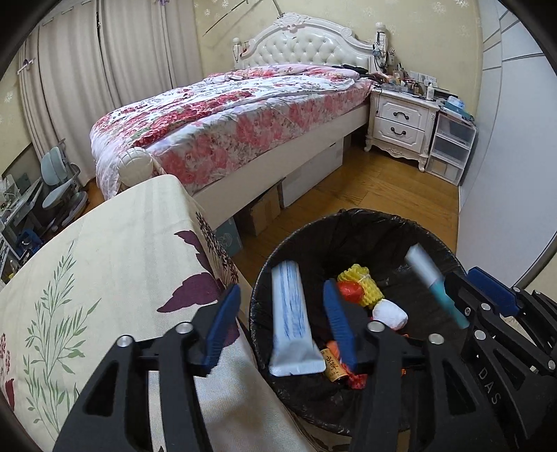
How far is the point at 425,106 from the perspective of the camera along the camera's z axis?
3.416ft

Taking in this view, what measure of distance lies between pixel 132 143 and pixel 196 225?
436 millimetres

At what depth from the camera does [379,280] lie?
0.307m

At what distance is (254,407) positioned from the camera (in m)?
0.092

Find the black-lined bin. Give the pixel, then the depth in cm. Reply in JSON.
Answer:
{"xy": [366, 223], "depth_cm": 28.5}

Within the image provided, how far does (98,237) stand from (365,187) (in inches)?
53.52

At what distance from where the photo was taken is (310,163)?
1131 mm

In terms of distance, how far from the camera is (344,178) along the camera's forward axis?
134.8cm

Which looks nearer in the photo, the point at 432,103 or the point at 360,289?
the point at 360,289

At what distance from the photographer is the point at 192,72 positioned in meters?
2.194

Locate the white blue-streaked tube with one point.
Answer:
(291, 320)

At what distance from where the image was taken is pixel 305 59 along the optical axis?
162.4 cm

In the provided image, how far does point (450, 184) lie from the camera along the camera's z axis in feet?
4.136

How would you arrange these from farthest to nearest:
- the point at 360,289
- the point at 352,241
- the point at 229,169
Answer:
the point at 229,169, the point at 352,241, the point at 360,289

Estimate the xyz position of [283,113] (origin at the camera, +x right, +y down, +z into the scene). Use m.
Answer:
(0.013, -0.470, 0.743)

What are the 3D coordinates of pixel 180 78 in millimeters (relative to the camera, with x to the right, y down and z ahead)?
(-1360, -2125, 2115)

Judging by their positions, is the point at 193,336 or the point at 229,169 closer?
the point at 193,336

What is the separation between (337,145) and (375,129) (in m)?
0.481

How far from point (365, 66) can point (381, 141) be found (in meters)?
0.762
